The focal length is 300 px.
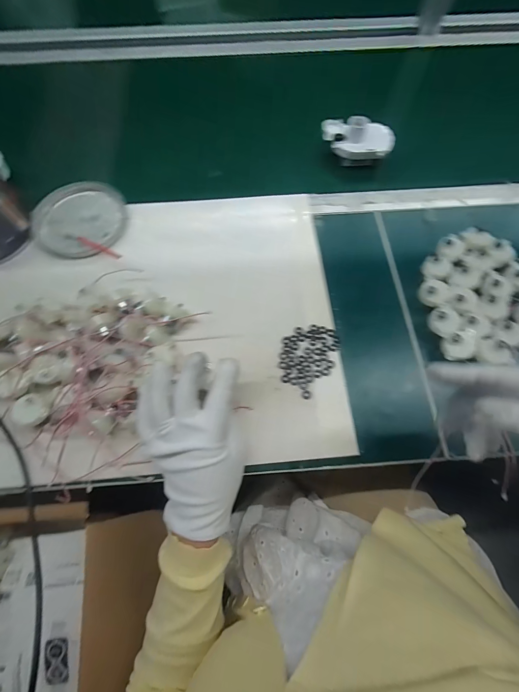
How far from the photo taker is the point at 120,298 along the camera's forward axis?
356 mm

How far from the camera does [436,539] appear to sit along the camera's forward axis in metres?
0.345

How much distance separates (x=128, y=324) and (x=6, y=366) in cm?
13.7

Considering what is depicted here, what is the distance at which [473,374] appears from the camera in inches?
8.31

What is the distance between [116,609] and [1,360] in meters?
0.301

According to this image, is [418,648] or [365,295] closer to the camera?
[418,648]

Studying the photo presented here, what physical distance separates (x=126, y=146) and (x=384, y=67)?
66.5 centimetres

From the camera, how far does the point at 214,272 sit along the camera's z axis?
40.4 cm

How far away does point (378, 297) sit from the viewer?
38.8 cm

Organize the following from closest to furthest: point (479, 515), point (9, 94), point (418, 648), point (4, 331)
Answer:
1. point (418, 648)
2. point (4, 331)
3. point (9, 94)
4. point (479, 515)

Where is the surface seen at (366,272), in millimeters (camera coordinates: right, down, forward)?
(146, -100, 402)

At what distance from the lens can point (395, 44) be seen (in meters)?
0.654

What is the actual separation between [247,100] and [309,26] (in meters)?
0.200

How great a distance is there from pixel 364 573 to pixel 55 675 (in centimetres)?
40.8

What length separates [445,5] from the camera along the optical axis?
580 millimetres

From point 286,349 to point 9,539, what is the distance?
472 mm

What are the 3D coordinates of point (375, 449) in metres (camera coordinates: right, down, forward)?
(0.125, 0.112, 0.319)

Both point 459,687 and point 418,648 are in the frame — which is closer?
point 459,687

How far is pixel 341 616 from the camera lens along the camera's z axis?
0.219m

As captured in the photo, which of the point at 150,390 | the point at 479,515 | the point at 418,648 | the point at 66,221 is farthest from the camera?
the point at 479,515

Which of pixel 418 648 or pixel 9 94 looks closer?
pixel 418 648

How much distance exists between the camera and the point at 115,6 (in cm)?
117.8

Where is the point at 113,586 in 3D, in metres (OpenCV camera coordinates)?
(-0.164, 0.271, 0.333)
